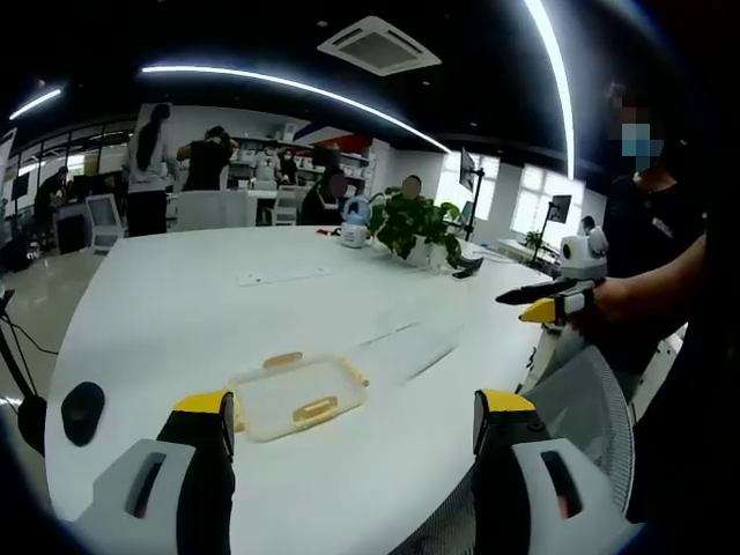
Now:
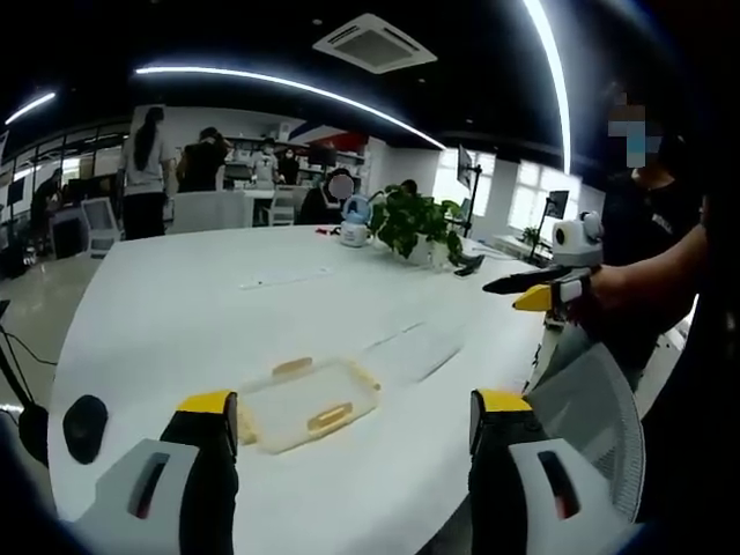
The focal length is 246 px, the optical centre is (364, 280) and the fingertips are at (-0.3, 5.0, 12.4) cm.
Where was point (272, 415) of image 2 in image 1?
[261, 406]
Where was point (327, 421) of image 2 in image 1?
[312, 413]
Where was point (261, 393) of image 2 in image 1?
[251, 384]
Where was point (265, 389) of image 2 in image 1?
[255, 380]
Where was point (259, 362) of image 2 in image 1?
[252, 356]
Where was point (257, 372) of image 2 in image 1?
[249, 365]
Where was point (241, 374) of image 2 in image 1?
[234, 366]
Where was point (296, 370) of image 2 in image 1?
[286, 364]
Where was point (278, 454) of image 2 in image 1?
[264, 443]
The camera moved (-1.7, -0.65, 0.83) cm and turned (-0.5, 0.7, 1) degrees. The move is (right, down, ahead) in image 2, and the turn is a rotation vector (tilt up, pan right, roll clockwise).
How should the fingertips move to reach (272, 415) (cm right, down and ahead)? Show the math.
Same point in image 1: (261, 406)
Lens distortion: too large to triangulate
Depth ~ 25.0 cm
Right of the camera ~ -11.1 cm
Down from the camera ~ 16.3 cm
Offset = (right, down, depth) - fingertips = (-11.1, 16.3, 25.0) - (-0.3, 5.0, 12.4) = (-10.8, 11.3, 12.6) cm
Between the fingers? no
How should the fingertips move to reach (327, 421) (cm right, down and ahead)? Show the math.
Same point in image 1: (312, 413)
Lens distortion: too large to triangulate
Depth ~ 24.1 cm
Right of the camera ~ -4.1 cm
Down from the camera ~ 15.8 cm
Offset = (right, down, depth) - fingertips = (-4.1, 15.8, 24.1) - (-0.3, 5.0, 12.4) = (-3.8, 10.8, 11.7) cm
Between the fingers? no
